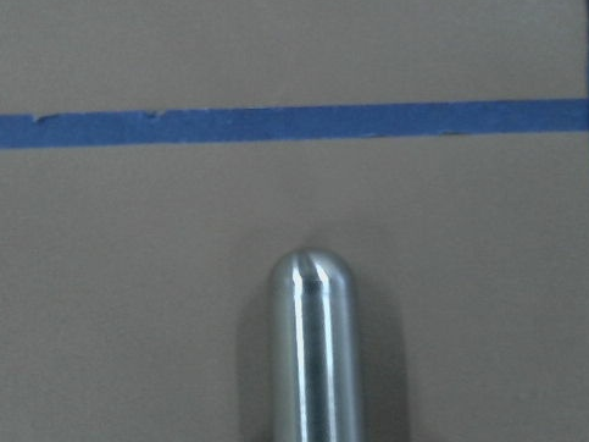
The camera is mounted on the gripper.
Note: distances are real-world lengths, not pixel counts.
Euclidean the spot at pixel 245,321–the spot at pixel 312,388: 1.2 inches
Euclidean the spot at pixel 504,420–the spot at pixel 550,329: 1.2 inches
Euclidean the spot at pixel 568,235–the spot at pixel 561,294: 0.7 inches
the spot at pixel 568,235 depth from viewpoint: 6.5 inches
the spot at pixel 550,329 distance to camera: 6.4 inches
